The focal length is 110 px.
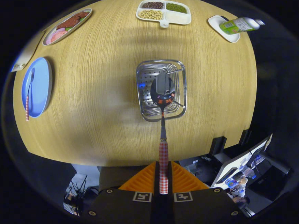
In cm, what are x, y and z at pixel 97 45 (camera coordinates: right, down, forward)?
(-13.5, -18.6, 20.4)

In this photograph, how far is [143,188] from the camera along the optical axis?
0.07m

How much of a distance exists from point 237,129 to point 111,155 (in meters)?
0.46

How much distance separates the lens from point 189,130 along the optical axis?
296mm

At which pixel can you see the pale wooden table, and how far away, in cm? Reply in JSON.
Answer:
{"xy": [97, 103], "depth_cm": 24.6}

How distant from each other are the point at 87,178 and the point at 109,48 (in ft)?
4.77

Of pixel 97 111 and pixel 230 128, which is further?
pixel 230 128

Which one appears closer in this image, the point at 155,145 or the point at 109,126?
the point at 109,126

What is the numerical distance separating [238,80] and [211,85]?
0.409 ft

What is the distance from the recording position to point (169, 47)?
0.739 ft

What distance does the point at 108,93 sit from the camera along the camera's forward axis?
244 millimetres

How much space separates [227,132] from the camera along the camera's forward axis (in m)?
0.32

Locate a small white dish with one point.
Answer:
(216, 24)

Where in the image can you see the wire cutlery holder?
[146,91]

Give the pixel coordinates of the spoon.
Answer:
(163, 126)

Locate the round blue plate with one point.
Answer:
(41, 92)

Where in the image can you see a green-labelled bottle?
(239, 25)

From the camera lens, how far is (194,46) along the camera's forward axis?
22.7 centimetres

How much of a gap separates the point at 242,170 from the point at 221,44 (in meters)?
0.72

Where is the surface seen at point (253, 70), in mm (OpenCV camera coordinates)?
(392, -201, 261)

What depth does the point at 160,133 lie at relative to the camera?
0.29 metres

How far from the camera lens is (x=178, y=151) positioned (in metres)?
0.31
